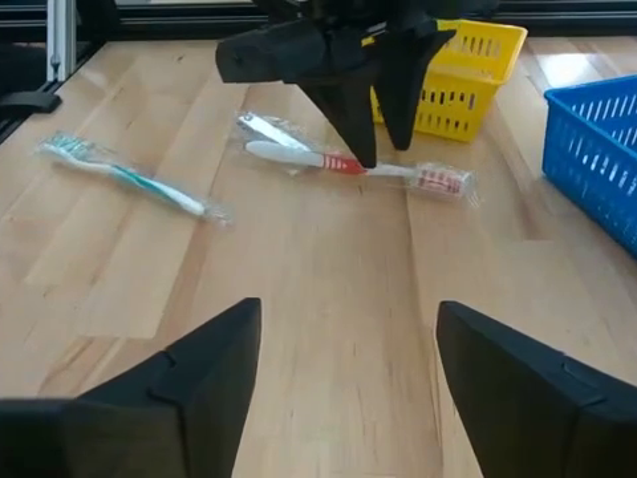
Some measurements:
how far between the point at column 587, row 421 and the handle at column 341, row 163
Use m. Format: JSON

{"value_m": 0.267}

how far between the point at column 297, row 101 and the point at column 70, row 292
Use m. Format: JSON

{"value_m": 0.251}

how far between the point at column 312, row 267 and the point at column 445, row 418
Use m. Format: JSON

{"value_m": 0.108}

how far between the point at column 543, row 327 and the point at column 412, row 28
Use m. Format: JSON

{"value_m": 0.187}

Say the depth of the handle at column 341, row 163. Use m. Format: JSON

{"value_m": 0.310}

